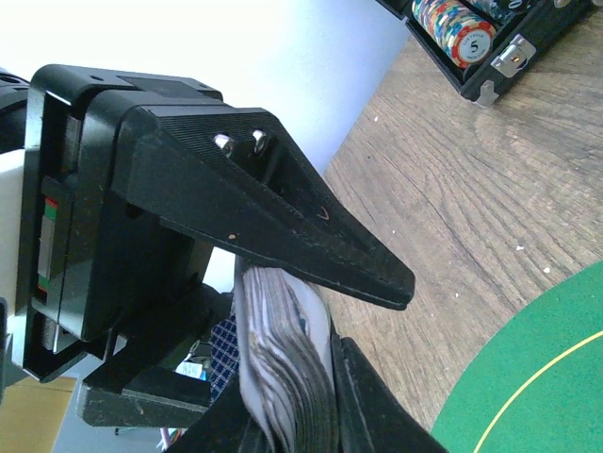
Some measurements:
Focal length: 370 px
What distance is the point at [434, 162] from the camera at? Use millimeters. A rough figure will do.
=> 378 mm
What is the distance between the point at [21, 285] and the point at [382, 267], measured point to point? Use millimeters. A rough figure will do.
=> 103 mm
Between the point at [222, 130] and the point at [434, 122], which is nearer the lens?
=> The point at [222, 130]
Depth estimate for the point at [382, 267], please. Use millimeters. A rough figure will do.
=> 98 mm
